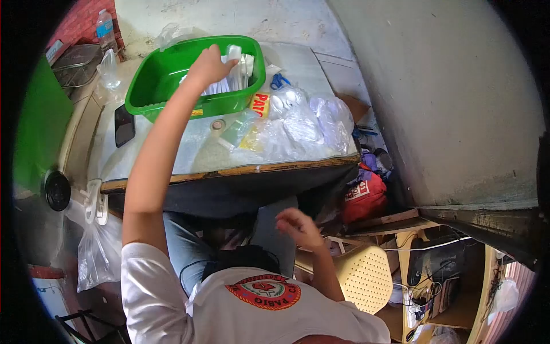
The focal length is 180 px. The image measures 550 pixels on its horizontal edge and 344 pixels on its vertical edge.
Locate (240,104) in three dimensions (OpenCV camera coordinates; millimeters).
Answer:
(-117, -196, 446)

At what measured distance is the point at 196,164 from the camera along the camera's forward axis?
0.405 metres

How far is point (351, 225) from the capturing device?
1.229 meters

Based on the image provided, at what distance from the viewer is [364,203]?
3.501ft

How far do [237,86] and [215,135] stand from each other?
14.3cm

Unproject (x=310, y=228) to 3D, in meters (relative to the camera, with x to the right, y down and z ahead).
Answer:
(0.062, 0.119, 0.386)

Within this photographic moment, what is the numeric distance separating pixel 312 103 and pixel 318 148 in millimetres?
141

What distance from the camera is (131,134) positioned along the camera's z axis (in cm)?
36.6

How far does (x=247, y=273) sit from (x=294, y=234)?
15.0 cm

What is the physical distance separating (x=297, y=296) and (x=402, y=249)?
0.725 metres

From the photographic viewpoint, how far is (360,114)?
1159 mm

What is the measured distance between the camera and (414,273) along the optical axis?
0.608m

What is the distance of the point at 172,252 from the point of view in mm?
502

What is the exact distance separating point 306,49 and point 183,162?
69.3 cm

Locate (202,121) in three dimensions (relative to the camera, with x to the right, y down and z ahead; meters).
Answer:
(-0.230, -0.157, 0.451)

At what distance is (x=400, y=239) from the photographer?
693 millimetres

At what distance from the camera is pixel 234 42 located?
42.7 centimetres

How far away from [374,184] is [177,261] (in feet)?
4.055
